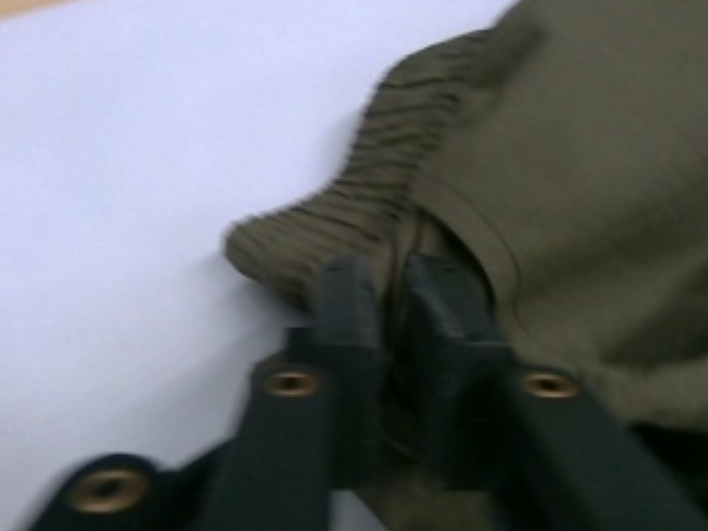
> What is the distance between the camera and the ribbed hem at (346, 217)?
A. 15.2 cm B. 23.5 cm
A
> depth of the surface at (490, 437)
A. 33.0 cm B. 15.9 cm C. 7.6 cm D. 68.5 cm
C
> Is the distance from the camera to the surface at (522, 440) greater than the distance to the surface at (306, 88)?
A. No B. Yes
A
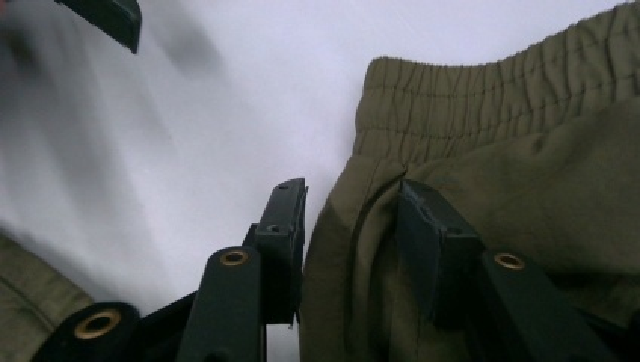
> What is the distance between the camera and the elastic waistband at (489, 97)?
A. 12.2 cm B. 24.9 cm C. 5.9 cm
A
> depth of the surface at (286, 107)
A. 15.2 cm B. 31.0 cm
A
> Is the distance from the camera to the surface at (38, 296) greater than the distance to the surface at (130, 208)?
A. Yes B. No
B
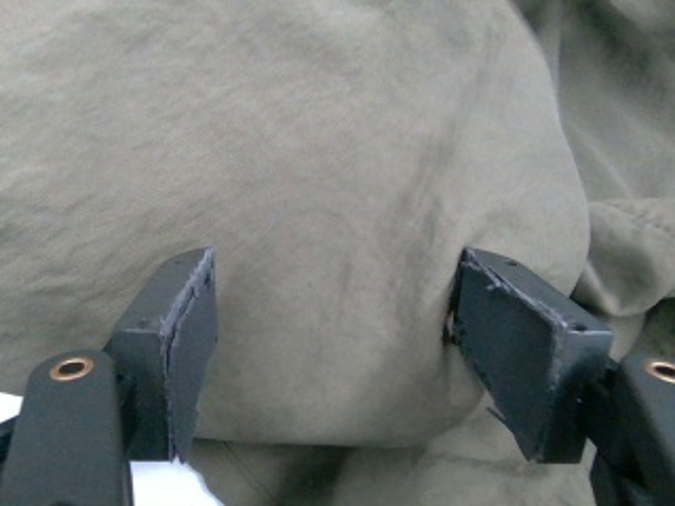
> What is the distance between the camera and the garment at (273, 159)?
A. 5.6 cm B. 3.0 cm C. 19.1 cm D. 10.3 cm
D
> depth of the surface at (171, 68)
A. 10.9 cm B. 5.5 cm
A
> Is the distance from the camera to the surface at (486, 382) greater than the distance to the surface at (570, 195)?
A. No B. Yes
A
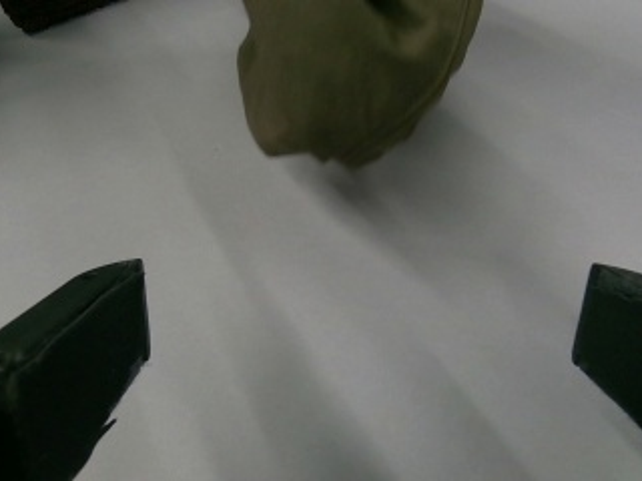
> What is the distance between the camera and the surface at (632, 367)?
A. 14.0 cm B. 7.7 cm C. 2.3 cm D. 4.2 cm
B
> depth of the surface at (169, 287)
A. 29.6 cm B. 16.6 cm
B
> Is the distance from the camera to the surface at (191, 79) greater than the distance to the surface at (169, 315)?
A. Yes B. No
A
